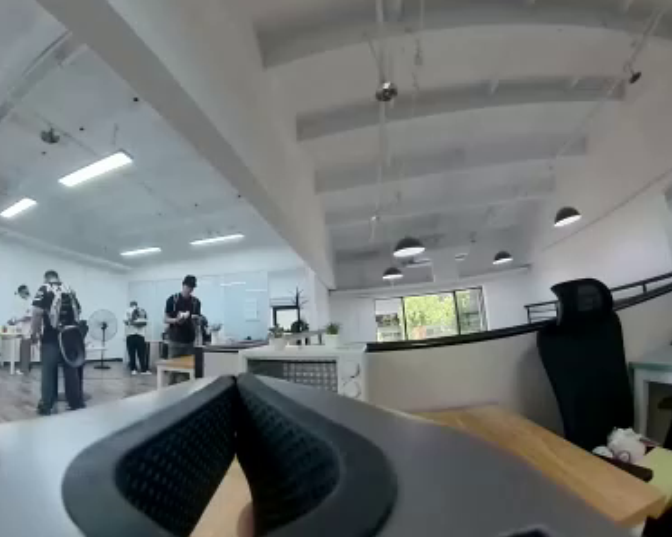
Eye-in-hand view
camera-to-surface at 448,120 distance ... 3.6 m
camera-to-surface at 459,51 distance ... 2.5 m
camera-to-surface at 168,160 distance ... 3.2 m
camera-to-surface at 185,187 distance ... 3.9 m
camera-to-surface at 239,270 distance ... 5.4 m
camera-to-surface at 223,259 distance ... 5.5 m
